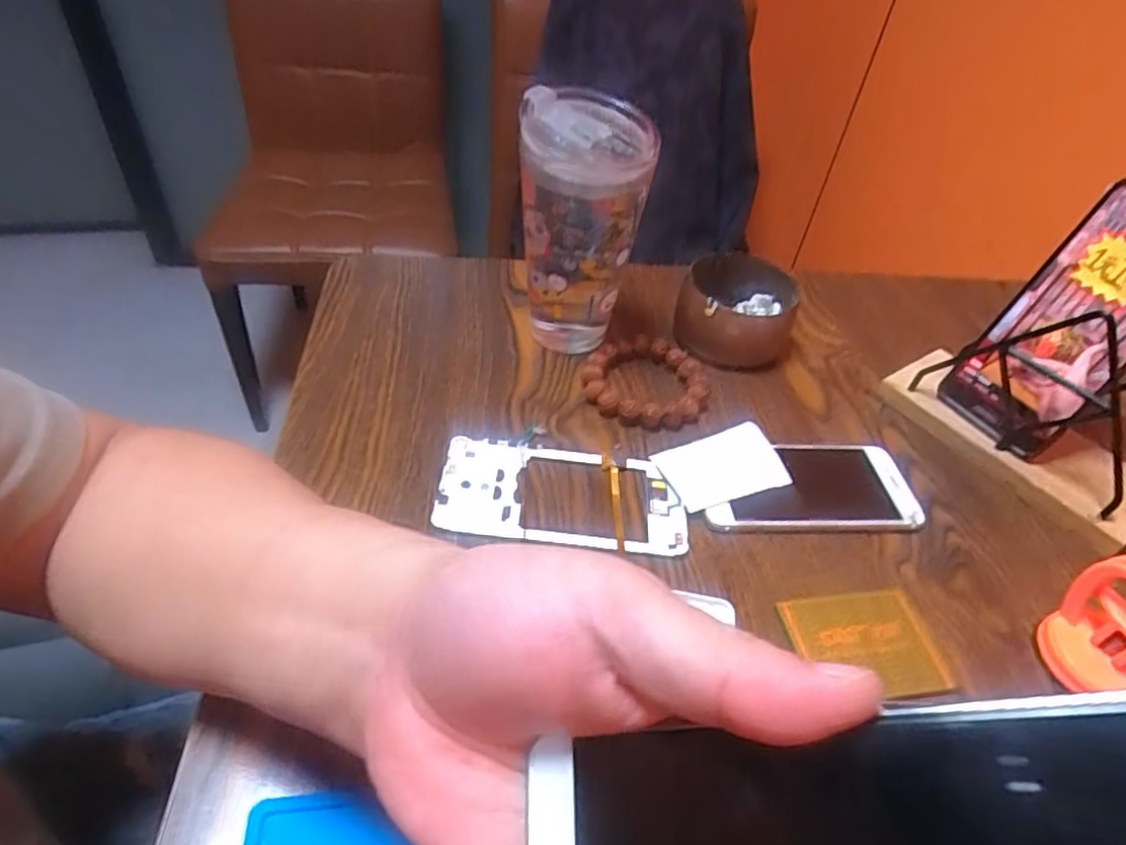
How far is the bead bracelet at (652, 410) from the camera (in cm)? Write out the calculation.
Endpoints: (581, 384), (709, 384)
Physical size ~ 8.9 cm
Size in the image = 709 - 581 = 128 px
Focal length ~ 660 px
Distance from the camera = focal length * physical size / size in the image = 660 * 8.9 / 128 = 45.9 cm
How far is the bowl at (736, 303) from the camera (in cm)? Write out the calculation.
Endpoints: (674, 310), (797, 310)
Physical size ~ 9.5 cm
Size in the image = 797 - 674 = 123 px
Distance from the camera = focal length * physical size / size in the image = 660 * 9.5 / 123 = 51.0 cm
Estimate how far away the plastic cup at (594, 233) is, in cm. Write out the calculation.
Endpoints: (582, 88), (582, 354)
Physical size ~ 18.4 cm
Size in the image = 354 - 88 = 266 px
Distance from the camera = focal length * physical size / size in the image = 660 * 18.4 / 266 = 45.7 cm
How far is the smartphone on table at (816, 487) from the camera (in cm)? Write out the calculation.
Endpoints: (704, 512), (924, 513)
Physical size ~ 13.7 cm
Size in the image = sqrt((924 - 704)**2 + (513 - 512)**2) = 220 px
Distance from the camera = focal length * physical size / size in the image = 660 * 13.7 / 220 = 41.1 cm
